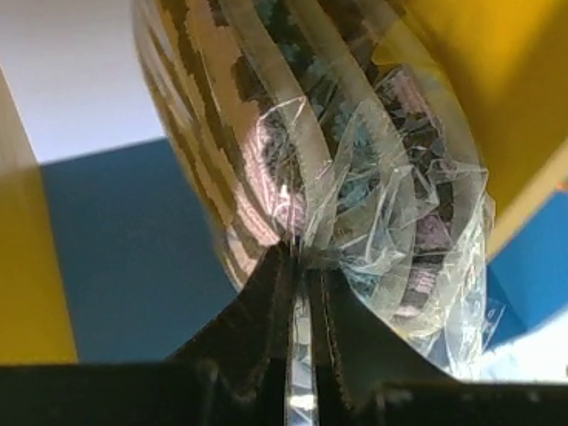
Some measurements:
Input: How do the point at (116, 128) and the point at (553, 40) compare, which is closer to the camera?
Output: the point at (553, 40)
Input: Could you estimate how far the purple-white striped pack @ (297, 102) is from the camera?
Output: 12.4 centimeters
Input: How far do you reckon the point at (553, 40) is from the purple-white striped pack @ (297, 102)?
Output: 5.2 centimeters
Input: Is distance camera to the point at (284, 74) smaller than 30 centimeters? Yes or no?
Output: yes
Input: Estimate depth: the point at (155, 357).
Output: 33.1 centimeters
Input: The point at (292, 8) vs the point at (230, 368), which is nearer the lens?
Output: the point at (230, 368)
Input: Estimate depth: the point at (121, 337).
Output: 33.4 centimeters
Input: If you stretched a string from the point at (230, 368) straight to the point at (116, 128), how long would it be?
Output: 39.5 centimeters
